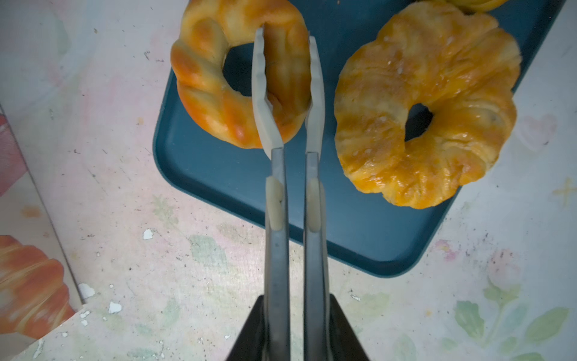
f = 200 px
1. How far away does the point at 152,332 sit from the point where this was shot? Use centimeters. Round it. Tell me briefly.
23 centimetres or so.
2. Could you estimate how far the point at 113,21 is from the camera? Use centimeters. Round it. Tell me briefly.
Depth: 18 centimetres.
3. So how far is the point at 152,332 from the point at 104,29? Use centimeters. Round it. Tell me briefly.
Roughly 29 centimetres in a straight line.
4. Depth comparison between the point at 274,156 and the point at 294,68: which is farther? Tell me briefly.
Probably the point at 294,68.
